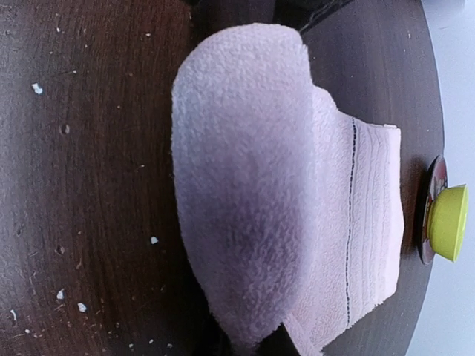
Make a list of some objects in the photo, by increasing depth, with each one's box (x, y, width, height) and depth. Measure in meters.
1. yellow-green bowl: [428, 185, 40, 77]; 0.246 m
2. dark red plate: [418, 156, 30, 109]; 0.279 m

